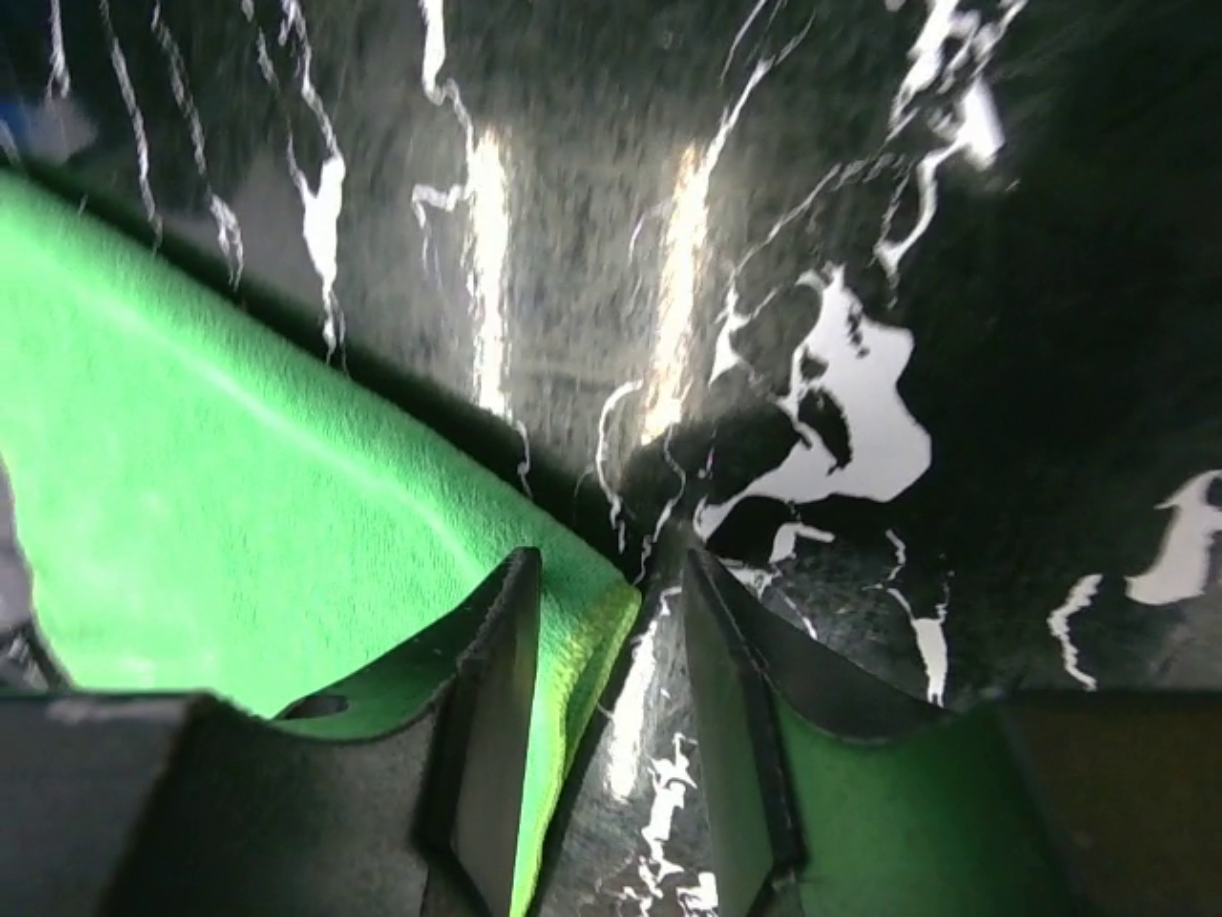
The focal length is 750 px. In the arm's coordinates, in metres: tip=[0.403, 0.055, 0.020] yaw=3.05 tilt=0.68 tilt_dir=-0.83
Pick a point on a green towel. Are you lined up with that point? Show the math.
Green towel: at (239, 526)
Spot straight below the gripper: (642, 535)
Offset right in the image ≈ -0.141 m
Offset up in the image ≈ -0.033 m
Image right, in the arm's axes = (cos(yaw), sin(yaw)) = (cos(3.05), sin(3.05)) = (-0.996, 0.091)
Image up, in the arm's axes = (-sin(yaw), cos(yaw)) = (-0.091, -0.996)
Move = offset right × image right + offset up × image up = -0.141 × (-0.996, 0.091) + (-0.033) × (-0.091, -0.996) = (0.143, 0.020) m
Goal = tip + move = (0.403, 0.055) + (0.143, 0.020) = (0.546, 0.075) m
Distance to move = √(0.143² + 0.020²) = 0.144 m
Lined up (within 0.02 m)? 0.144 ≥ 0.02, so no
